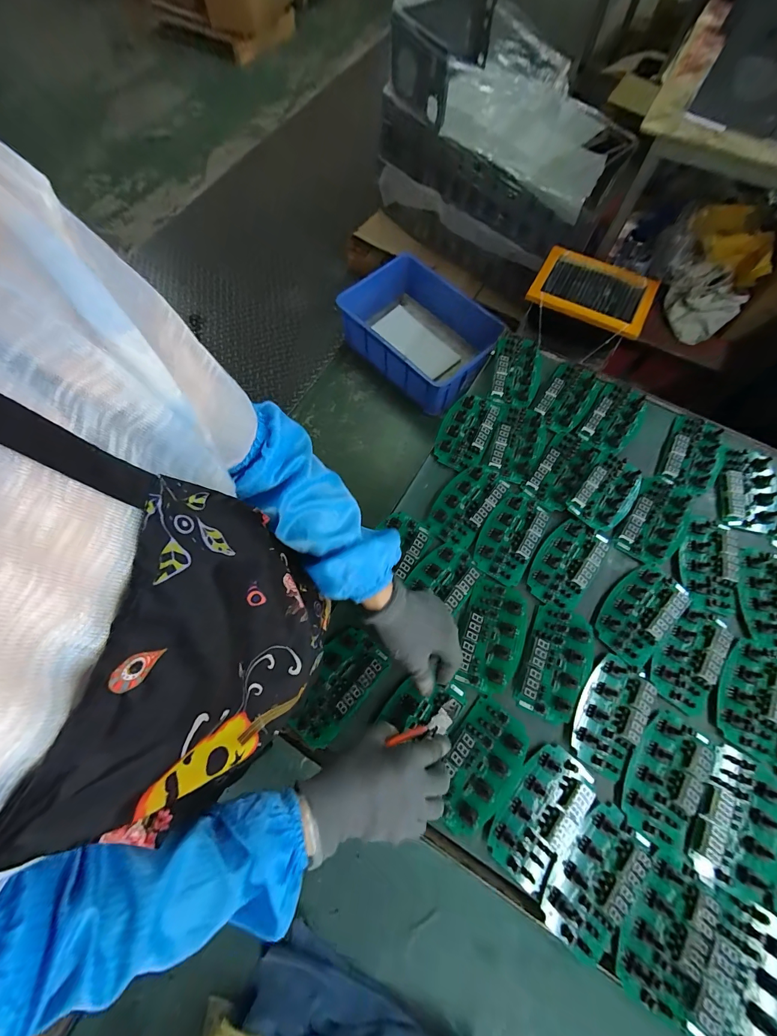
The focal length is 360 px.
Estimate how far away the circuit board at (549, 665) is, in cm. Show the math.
Edge pixels: (574, 613), (542, 718)
Actual span ≈ 14.8 cm
Span in pixels = √((574 - 542)² + (718 - 613)²) = 110 px
Depth = focal length × actual span / span in pixels = 360 × 14.8 / 110 = 48.4 cm
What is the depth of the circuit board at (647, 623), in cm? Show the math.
Edge pixels: (666, 577), (608, 650)
Actual span ≈ 13.2 cm
Span in pixels = √((666 - 608)² + (650 - 577)²) = 93 px
Depth = focal length × actual span / span in pixels = 360 × 13.2 / 93 = 51.1 cm
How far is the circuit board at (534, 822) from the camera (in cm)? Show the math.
Edge pixels: (578, 760), (509, 878)
Actual span ≈ 16.1 cm
Span in pixels = √((578 - 509)² + (878 - 760)²) = 137 px
Depth = focal length × actual span / span in pixels = 360 × 16.1 / 137 = 42.3 cm
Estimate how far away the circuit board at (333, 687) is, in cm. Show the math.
Edge pixels: (372, 636), (297, 738)
Actual span ≈ 16.6 cm
Span in pixels = √((372 - 297)² + (738 - 636)²) = 127 px
Depth = focal length × actual span / span in pixels = 360 × 16.6 / 127 = 47.1 cm
